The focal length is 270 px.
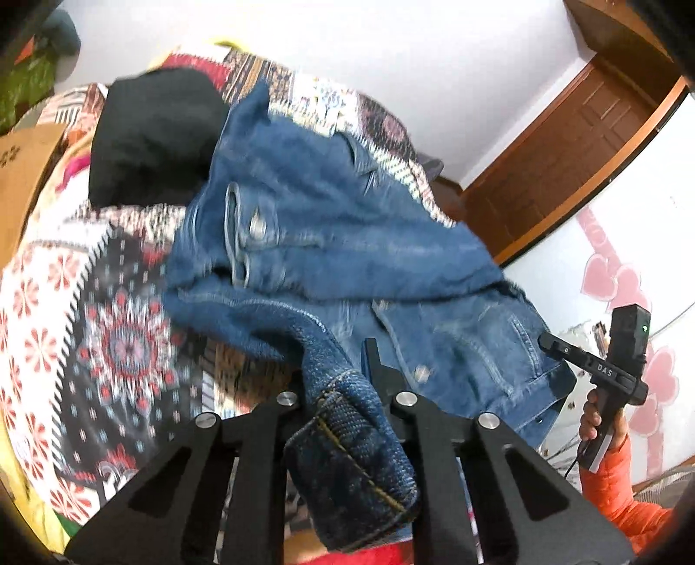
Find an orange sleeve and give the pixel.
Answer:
[626,490]

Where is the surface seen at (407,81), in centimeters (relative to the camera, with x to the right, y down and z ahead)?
(34.9, -117.3, 122.5)

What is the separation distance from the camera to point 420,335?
0.994 feet

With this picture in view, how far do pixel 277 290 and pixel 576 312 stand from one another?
124.4cm

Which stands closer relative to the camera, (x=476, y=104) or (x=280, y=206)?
(x=280, y=206)

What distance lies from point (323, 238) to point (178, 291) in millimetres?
173

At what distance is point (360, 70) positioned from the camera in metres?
1.119

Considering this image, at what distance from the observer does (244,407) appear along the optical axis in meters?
0.188

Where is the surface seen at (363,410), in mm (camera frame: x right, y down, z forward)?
(4, 38, 72)

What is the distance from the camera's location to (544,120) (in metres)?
1.378

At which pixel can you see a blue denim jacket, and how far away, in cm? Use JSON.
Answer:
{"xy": [348, 244], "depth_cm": 33.0}

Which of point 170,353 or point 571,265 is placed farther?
point 571,265

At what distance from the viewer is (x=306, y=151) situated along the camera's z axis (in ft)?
0.983

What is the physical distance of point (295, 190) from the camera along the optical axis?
0.288m

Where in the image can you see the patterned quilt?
(108, 347)

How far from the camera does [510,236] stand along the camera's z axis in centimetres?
173.1

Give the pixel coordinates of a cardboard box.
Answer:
(21,182)

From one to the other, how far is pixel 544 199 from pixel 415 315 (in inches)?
73.33

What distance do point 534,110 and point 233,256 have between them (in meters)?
2.440

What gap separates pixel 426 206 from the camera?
2.097 feet

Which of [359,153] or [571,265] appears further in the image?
[571,265]

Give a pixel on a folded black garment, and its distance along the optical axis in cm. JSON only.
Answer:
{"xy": [152, 139], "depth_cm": 18.7}
